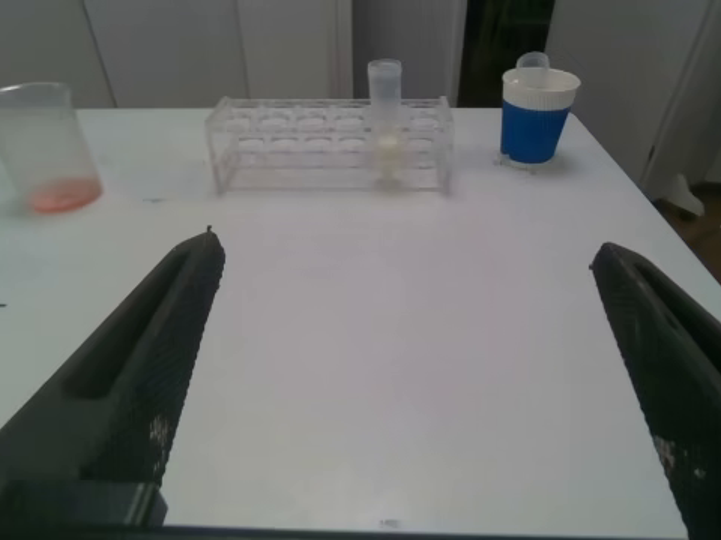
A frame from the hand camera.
Compute the depth of point (497, 39) in camera coordinates. Report lengths in cm. Just the number. -> 258.3
What's the camera's distance to point (332, 441)? Report lengths in cm. Just the number. -> 27.9
Distance from point (368, 257) to point (36, 149)? Report lengths in cm. Just the number. -> 31.5
Give me the range from the camera to point (687, 182). Report lengths in cm. Just the number. -> 173.8
point (613, 188) further from lens than point (368, 257)
(yes/no) -> yes
For this image, determine the depth of point (36, 149). Report lengths in cm. Just the number. -> 44.1
